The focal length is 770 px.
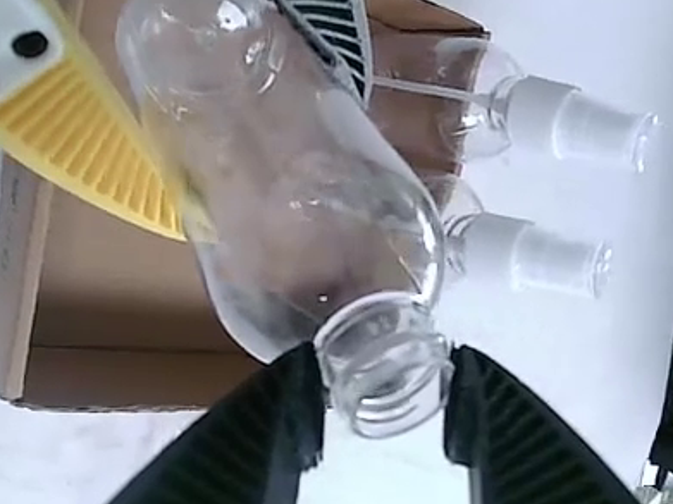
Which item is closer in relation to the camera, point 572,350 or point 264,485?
point 264,485

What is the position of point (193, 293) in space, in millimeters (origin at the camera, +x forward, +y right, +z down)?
(317, -56, 17)

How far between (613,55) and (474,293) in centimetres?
14.4

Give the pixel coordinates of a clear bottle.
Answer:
(322, 258)

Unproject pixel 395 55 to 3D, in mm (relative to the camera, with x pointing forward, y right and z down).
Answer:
(342, 26, -85)

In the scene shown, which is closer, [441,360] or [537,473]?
[537,473]

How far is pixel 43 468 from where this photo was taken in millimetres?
302

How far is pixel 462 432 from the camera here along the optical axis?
118mm

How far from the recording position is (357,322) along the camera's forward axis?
0.448 ft

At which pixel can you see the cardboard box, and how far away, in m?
(117, 377), 0.293 m

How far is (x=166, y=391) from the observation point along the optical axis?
0.295 m

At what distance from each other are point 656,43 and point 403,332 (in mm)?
345

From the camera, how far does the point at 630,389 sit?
1.510ft

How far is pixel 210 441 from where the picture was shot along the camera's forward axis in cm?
10.7

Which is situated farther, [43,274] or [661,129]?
[661,129]

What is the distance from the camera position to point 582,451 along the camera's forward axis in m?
0.102

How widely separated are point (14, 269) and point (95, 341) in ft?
0.205

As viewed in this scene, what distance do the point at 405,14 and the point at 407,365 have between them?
22.6cm

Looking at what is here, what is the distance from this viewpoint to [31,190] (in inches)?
9.38
